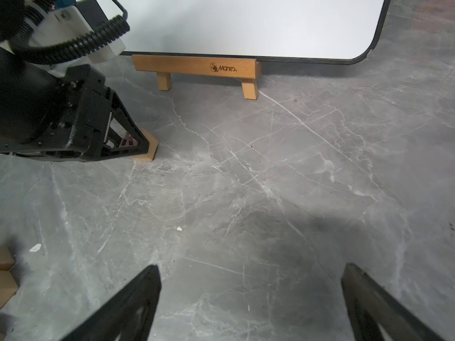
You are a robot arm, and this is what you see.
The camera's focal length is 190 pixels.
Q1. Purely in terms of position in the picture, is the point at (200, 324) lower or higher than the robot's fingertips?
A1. lower

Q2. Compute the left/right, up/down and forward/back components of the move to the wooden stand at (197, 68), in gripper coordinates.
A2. left: 67 millimeters, then up: 83 millimeters, then forward: 219 millimeters

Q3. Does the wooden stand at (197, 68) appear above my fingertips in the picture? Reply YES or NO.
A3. YES

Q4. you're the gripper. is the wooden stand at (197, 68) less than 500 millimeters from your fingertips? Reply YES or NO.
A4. YES

